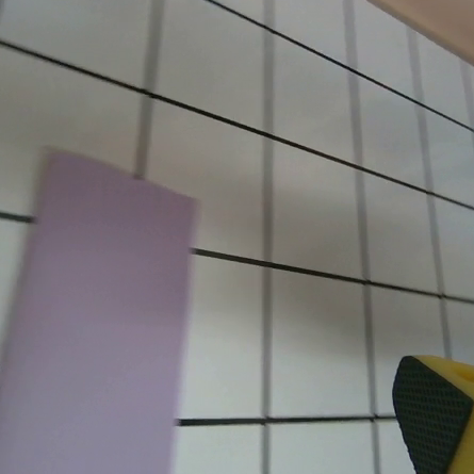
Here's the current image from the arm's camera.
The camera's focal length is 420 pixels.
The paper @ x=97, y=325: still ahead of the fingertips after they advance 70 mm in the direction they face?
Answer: yes
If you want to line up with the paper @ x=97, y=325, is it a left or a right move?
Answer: left
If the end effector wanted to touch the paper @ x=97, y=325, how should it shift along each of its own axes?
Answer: left: 50 mm, down: 80 mm and forward: 110 mm
